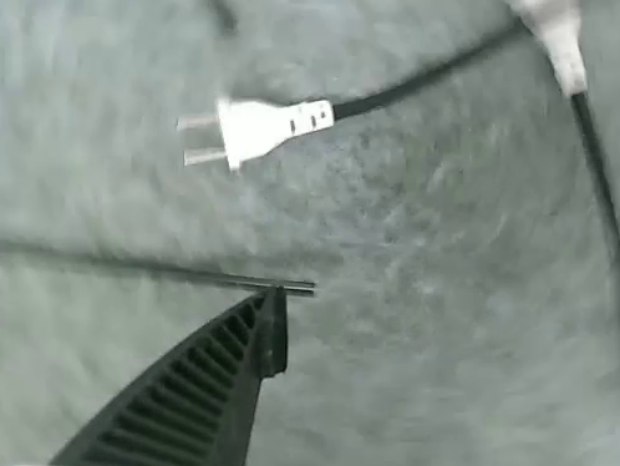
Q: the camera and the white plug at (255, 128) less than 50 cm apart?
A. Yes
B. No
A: A
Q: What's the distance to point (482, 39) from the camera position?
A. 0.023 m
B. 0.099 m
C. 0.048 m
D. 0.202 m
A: D
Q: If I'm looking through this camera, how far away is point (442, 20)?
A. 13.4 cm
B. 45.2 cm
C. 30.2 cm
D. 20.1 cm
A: D
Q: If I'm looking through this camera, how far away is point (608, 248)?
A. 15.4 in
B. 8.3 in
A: B
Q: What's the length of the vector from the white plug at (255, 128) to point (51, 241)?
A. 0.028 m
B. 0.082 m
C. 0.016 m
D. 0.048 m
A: B
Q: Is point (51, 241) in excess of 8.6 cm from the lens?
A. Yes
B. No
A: A
